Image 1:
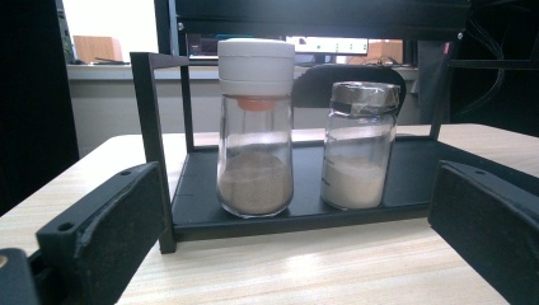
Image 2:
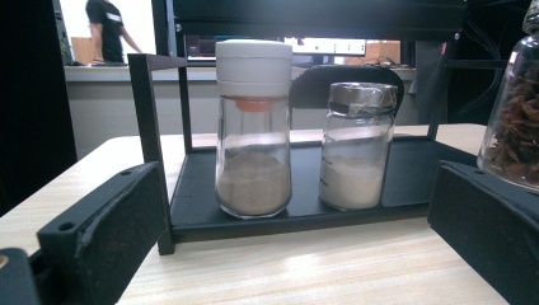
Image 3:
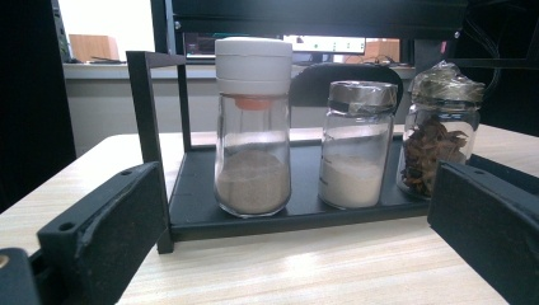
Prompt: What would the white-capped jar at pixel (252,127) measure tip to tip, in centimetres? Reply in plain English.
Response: Estimated 15.5 centimeters.

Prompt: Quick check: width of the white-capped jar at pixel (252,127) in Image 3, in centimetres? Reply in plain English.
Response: The white-capped jar at pixel (252,127) in Image 3: about 6.5 centimeters.

